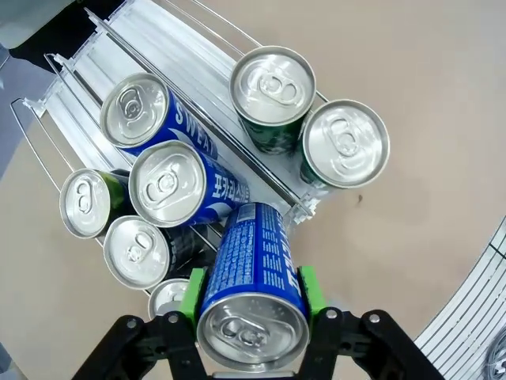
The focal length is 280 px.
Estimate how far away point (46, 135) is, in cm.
32.1
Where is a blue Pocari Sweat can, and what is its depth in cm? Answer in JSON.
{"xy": [143, 115], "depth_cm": 16.6}
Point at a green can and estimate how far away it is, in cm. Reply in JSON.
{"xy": [273, 82], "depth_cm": 16.1}
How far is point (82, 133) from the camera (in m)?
0.312
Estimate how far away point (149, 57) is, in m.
0.308
